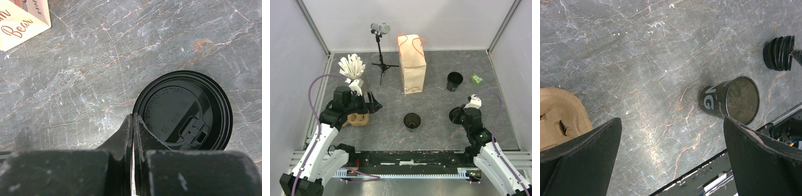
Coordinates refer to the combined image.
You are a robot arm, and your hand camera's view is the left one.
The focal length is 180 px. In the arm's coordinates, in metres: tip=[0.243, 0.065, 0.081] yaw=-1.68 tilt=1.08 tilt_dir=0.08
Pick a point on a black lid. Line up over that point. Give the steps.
Black lid: pixel (183, 110)
Where the gripper would land: (154, 121)
Gap right in the image: about 0.038 m
Gap up in the image: about 0.009 m
Image right, in the arm's axes = (cos(yaw), sin(yaw)) = (cos(-1.68), sin(-1.68)) = (-0.109, -0.994)
Image up, in the arm's axes = (-sin(yaw), cos(yaw)) = (0.994, -0.109)
Move = gap right * image right + gap up * image up = 0.038 * (-0.109, -0.994) + 0.009 * (0.994, -0.109) = (0.005, -0.039) m
New position = tip + move = (0.243, 0.065) + (0.005, -0.039) = (0.248, 0.026) m
Distance to move = sqrt(0.005^2 + (-0.039)^2) = 0.039 m
Lined up before the move (within 0.02 m)? 0.039 >= 0.02, so no
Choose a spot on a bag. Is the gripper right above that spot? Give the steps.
Bag: pixel (3, 20)
Where the gripper would land: (154, 121)
Gap right in the image: about -0.214 m
Gap up in the image: about 0.151 m
Image right, in the arm's axes = (cos(yaw), sin(yaw)) = (cos(-1.68), sin(-1.68)) = (-0.109, -0.994)
Image up, in the arm's axes = (-sin(yaw), cos(yaw)) = (0.994, -0.109)
Move = gap right * image right + gap up * image up = -0.214 * (-0.109, -0.994) + 0.151 * (0.994, -0.109) = (0.173, 0.196) m
New position = tip + move = (0.243, 0.065) + (0.173, 0.196) = (0.416, 0.261) m
Distance to move = sqrt(0.173^2 + 0.196^2) = 0.261 m
Lined up (within 0.02 m)? 0.261 >= 0.02, so no
